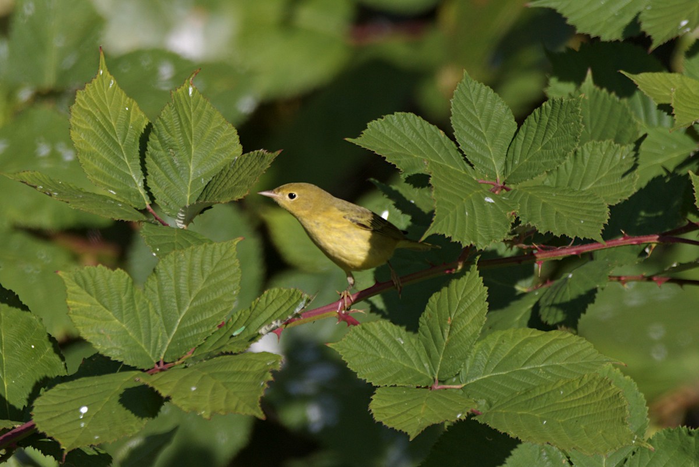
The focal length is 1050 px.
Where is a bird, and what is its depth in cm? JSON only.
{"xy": [343, 230], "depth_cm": 64.8}
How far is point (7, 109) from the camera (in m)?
0.72
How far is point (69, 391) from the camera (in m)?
0.42
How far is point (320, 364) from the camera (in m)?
0.77
